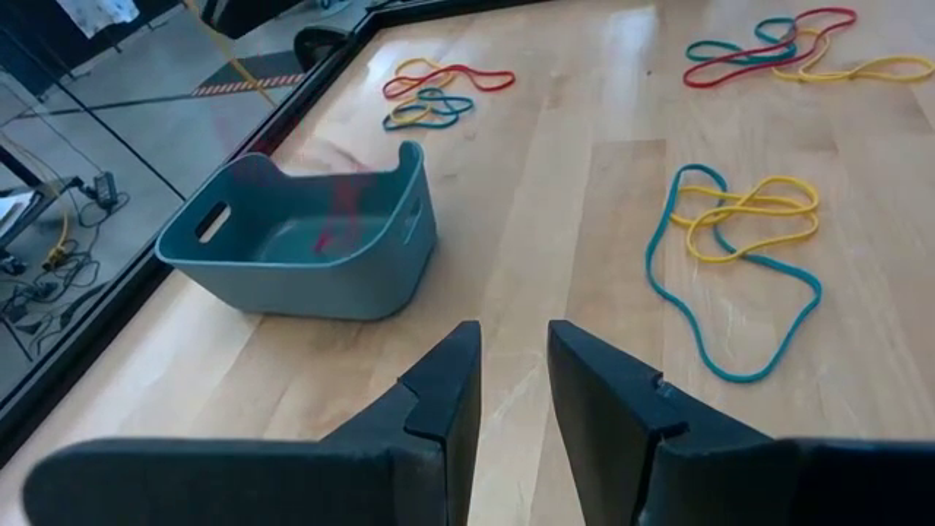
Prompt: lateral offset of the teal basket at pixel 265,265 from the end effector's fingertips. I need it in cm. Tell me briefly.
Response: Something like 11.2 cm left.

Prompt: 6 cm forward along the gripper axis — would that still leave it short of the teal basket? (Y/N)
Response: Y

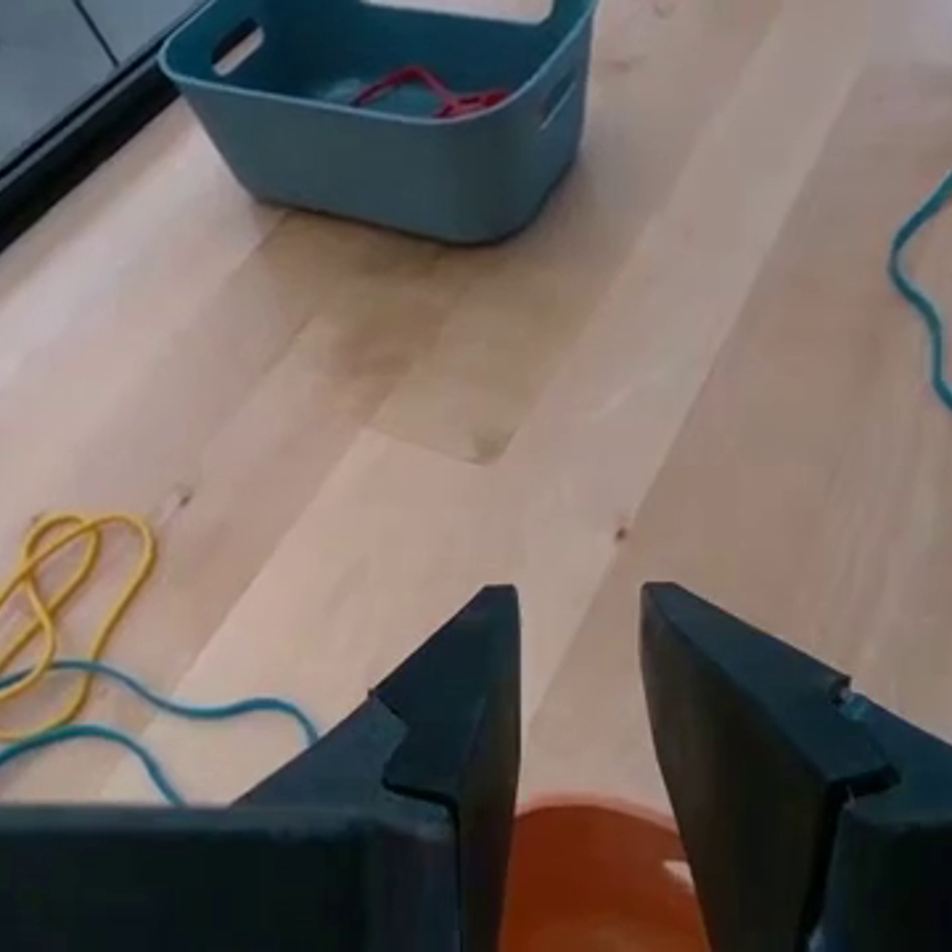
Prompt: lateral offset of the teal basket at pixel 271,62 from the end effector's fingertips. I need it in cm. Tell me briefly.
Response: Something like 10.8 cm left.

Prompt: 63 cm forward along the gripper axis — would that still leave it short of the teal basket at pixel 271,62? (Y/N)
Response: N

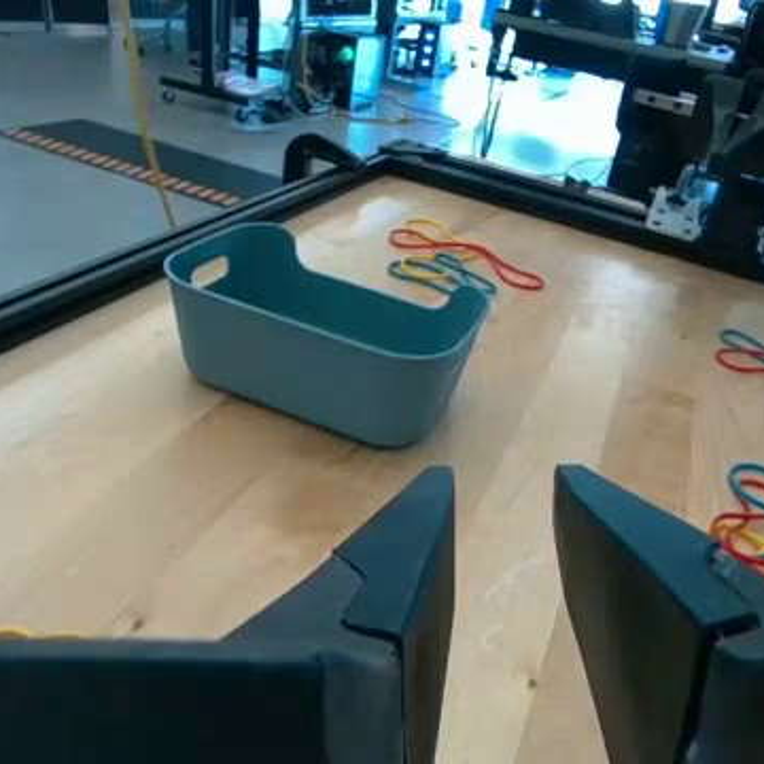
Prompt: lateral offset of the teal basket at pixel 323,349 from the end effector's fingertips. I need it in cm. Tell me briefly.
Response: Something like 6.3 cm left.

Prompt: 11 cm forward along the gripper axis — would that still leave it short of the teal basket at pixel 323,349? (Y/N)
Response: Y

